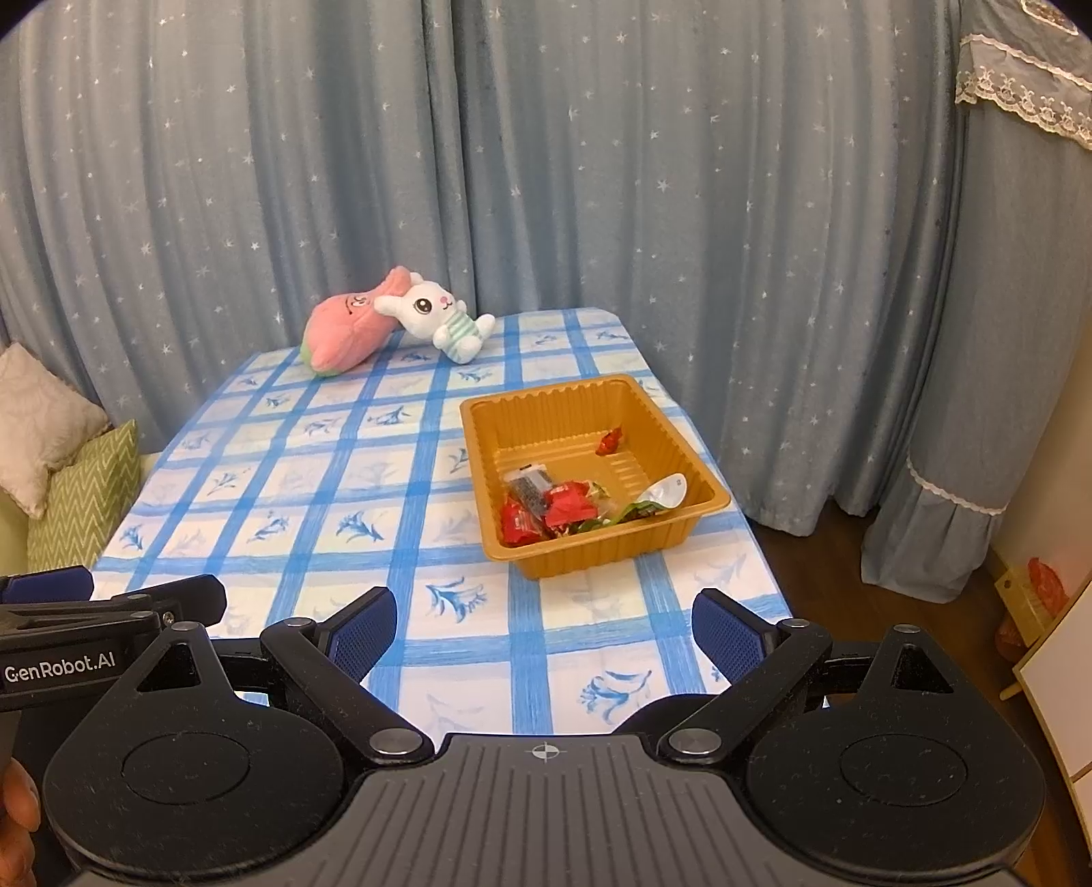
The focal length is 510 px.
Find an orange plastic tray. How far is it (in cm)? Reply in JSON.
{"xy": [555, 426], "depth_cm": 61.4}
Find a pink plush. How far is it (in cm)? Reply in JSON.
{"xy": [342, 331], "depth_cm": 76.7}
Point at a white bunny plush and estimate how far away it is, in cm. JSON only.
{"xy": [430, 312], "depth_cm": 75.6}
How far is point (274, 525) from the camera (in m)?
0.53
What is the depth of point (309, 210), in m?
0.86
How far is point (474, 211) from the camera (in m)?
0.91
